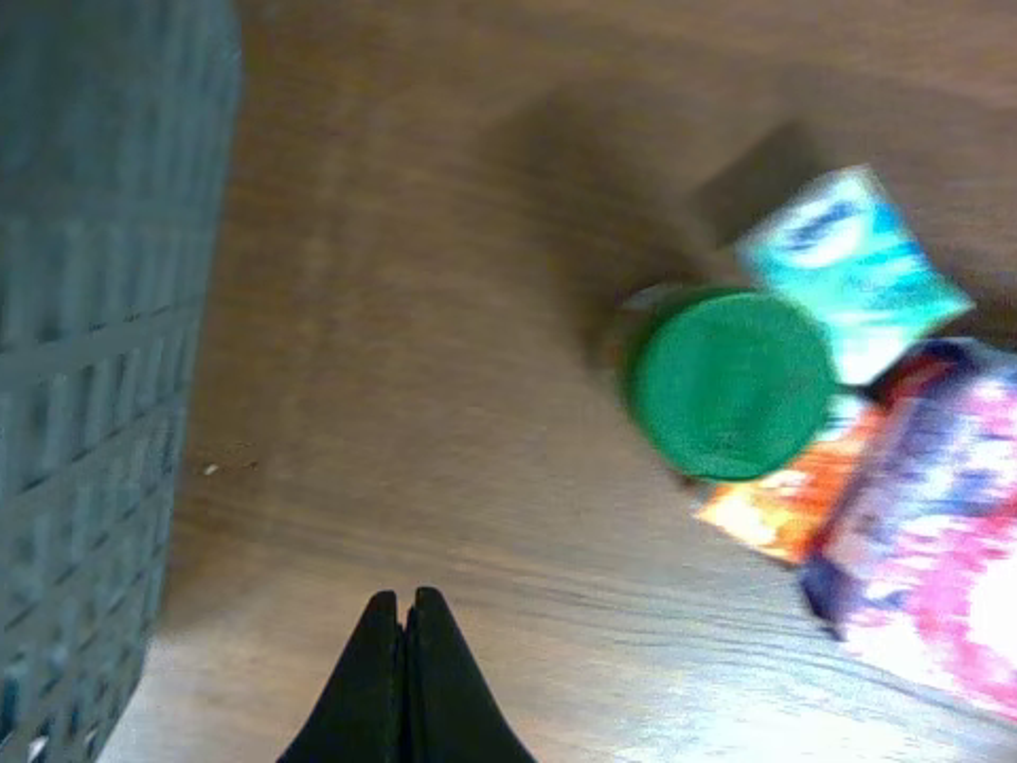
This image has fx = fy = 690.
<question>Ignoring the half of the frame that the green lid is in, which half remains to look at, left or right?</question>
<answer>Left</answer>
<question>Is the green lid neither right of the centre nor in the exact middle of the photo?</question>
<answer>No</answer>
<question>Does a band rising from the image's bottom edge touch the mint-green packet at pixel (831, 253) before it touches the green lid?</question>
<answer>No</answer>
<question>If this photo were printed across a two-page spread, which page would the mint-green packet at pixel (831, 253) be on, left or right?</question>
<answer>Right</answer>
